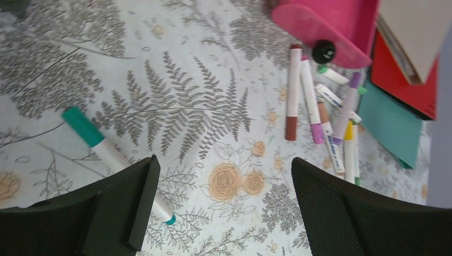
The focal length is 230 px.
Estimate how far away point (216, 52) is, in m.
0.233
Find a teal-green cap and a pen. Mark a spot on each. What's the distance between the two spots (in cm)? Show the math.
Teal-green cap: at (74, 117), depth ~ 16.2 cm
Pen: at (306, 74), depth ~ 30.1 cm
Difference across the image ~ 22.3 cm
Depth difference = 30.1 - 16.2 = 13.9 cm
Straight-line distance = sqrt(difference across the image**2 + depth difference**2) = sqrt(22.3**2 + 13.9**2) = 26.3 cm
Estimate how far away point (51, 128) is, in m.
0.160
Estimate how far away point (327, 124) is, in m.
0.324
